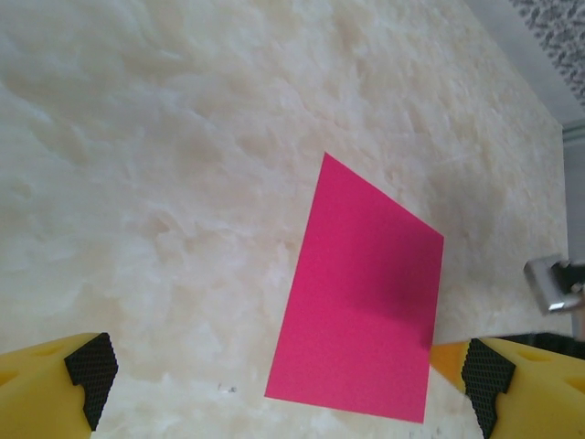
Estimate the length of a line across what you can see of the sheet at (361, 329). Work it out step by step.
Actual size ≈ 18.9 cm
Edge pixels: (343, 409), (391, 199)
Apparent size = sqrt((391 - 343)^2 + (409 - 199)^2) = 215 px
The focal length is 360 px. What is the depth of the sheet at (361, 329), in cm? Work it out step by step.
Depth = focal length * actual size / apparent size = 360 * 18.9 / 215 = 31.6 cm
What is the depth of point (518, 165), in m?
0.563
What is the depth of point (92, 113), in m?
0.192
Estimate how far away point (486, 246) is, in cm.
46.0
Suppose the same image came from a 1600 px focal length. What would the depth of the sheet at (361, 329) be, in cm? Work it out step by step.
Depth = focal length * actual size / apparent size = 1600 * 18.9 / 215 = 140.7 cm
